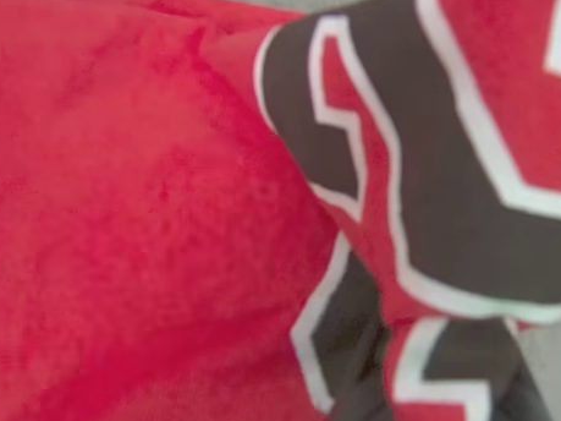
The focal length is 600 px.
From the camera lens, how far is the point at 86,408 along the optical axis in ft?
0.428

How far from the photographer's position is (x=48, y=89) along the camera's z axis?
0.144 metres

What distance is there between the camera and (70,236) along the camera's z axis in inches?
5.48

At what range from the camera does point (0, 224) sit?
0.139 meters

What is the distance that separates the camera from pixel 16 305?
136mm

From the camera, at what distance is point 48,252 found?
5.45 inches

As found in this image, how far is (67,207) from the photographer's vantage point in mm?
140
